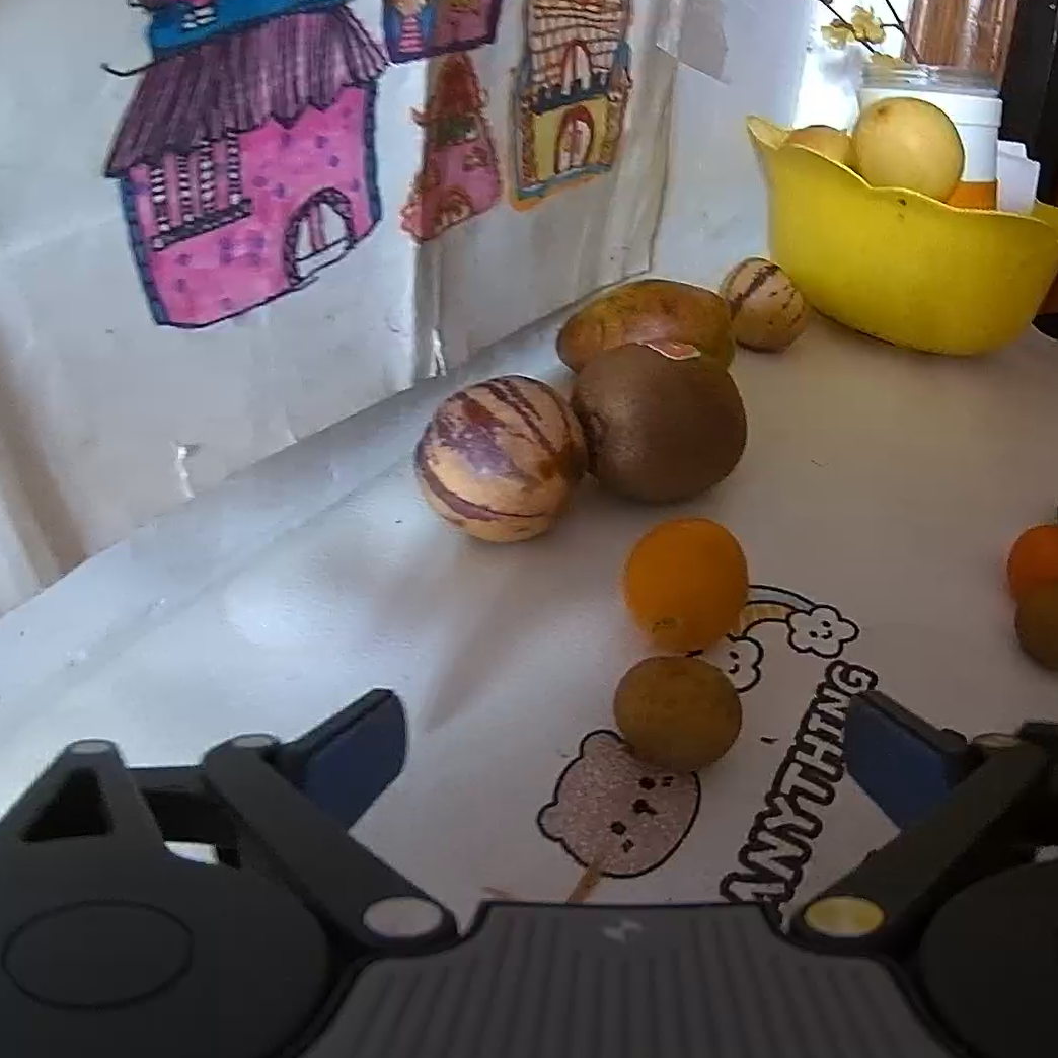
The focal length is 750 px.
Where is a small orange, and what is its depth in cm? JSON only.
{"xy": [686, 581], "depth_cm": 19.1}
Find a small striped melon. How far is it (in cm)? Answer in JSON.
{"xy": [501, 457], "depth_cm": 20.4}
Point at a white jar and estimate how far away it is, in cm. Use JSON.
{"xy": [968, 95], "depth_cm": 32.2}
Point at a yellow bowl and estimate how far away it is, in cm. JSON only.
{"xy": [911, 270], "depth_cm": 34.8}
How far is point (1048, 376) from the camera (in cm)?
41.3
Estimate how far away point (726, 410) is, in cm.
24.5
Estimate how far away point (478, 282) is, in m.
0.247
